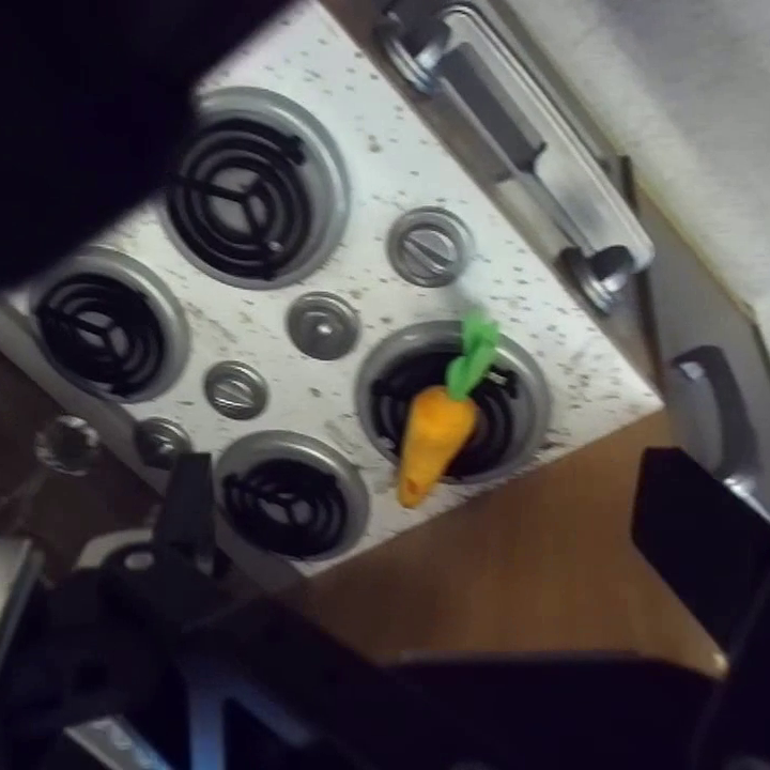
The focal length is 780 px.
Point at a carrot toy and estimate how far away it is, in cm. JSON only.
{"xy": [443, 415], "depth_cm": 49.7}
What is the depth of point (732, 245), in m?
0.977
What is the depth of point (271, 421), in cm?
61.0
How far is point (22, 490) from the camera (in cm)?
61.6
